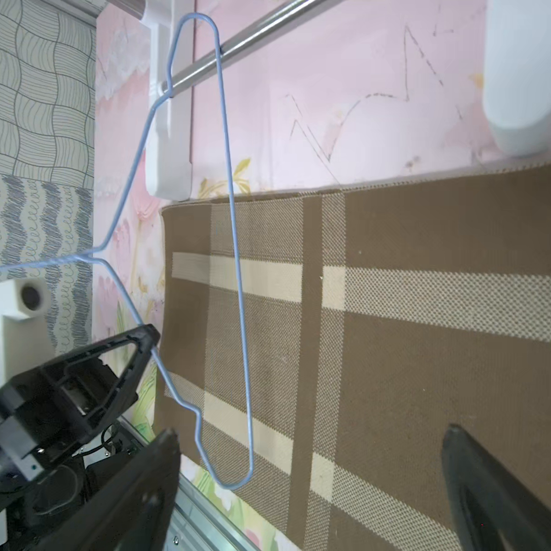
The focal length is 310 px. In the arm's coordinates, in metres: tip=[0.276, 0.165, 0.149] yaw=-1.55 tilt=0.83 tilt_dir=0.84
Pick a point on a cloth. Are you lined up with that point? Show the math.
Cloth: pixel (438, 303)
Where the gripper would land if lowered vertically: (436, 367)
Gap right in the picture ≈ 0.002 m
Gap up in the picture ≈ 0.038 m
Picture right, in the arm's axes = (cos(yaw), sin(yaw)) = (cos(-1.55), sin(-1.55)) = (0.021, -1.000)
Picture up, in the arm's axes = (-sin(yaw), cos(yaw)) = (1.000, 0.021)
Move = gap right · picture right + gap up · picture up = 0.002 · (0.021, -1.000) + 0.038 · (1.000, 0.021) = (0.038, -0.001) m
Target = tip + move = (0.276, 0.165) + (0.038, -0.001) = (0.314, 0.164) m
Length of the move = √(0.038² + (-0.001)²) = 0.038 m
Lined up (within 0.02 m)? 0.038 ≥ 0.02, so no
